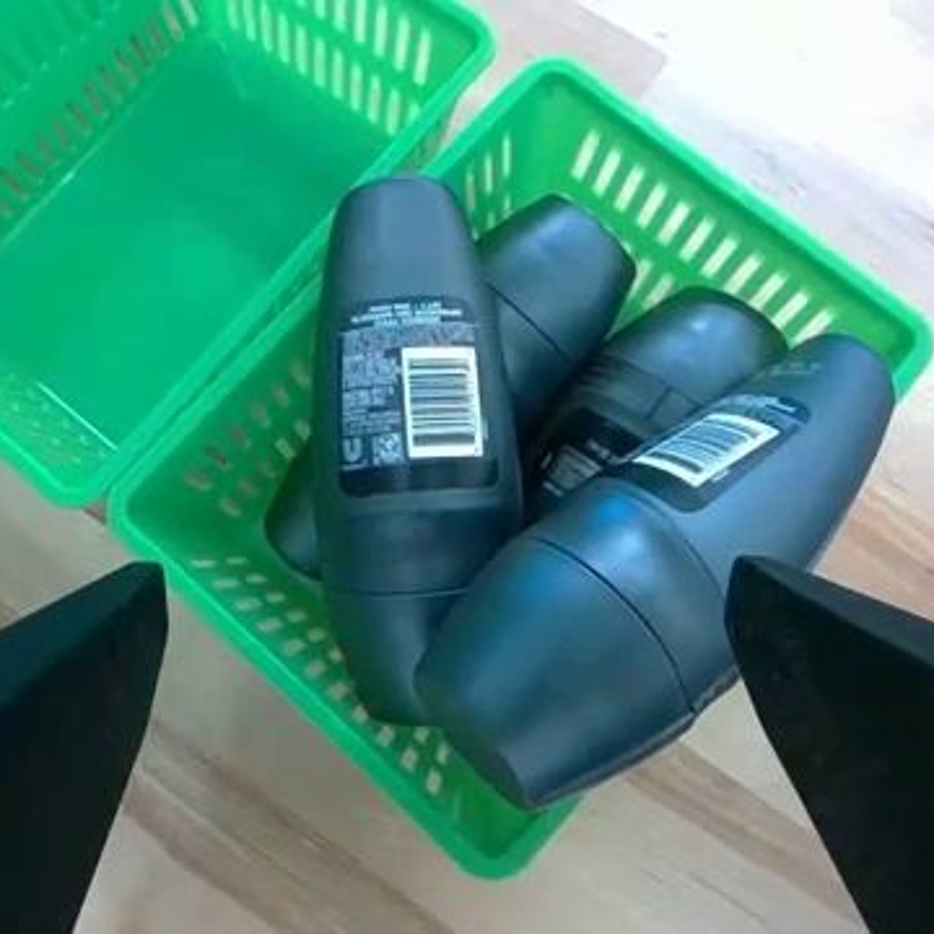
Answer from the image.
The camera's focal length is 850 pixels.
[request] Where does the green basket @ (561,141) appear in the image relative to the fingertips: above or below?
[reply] Above.
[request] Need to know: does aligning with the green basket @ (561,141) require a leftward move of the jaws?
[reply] No.
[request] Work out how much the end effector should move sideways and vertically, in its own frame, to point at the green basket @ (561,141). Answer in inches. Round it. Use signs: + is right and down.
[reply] (1, -2)
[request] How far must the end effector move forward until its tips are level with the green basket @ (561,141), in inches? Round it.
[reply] 5
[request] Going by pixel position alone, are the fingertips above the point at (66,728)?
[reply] Yes.
